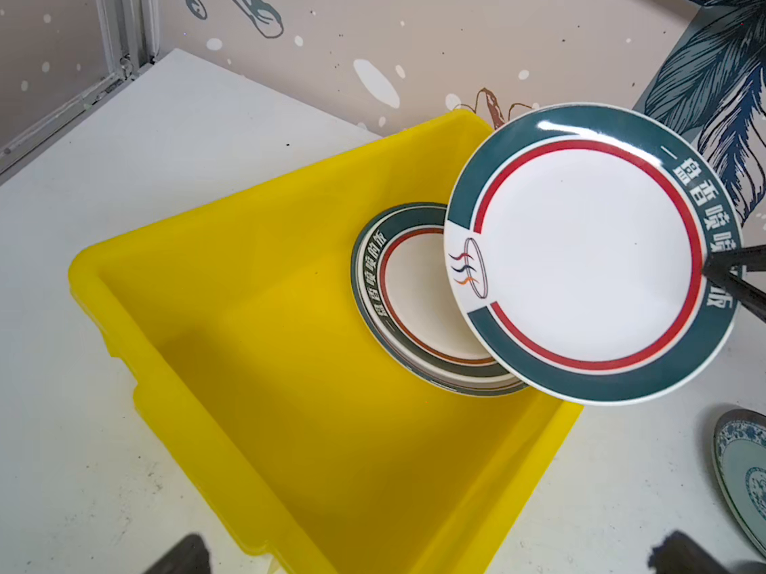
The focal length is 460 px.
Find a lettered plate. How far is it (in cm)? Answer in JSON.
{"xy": [590, 209], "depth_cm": 33.1}
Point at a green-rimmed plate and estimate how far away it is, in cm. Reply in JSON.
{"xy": [400, 282], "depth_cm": 39.9}
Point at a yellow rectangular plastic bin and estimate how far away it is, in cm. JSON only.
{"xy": [368, 475], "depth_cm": 31.2}
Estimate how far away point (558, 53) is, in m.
0.487
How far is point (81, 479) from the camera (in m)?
0.258
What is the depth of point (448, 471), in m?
0.334
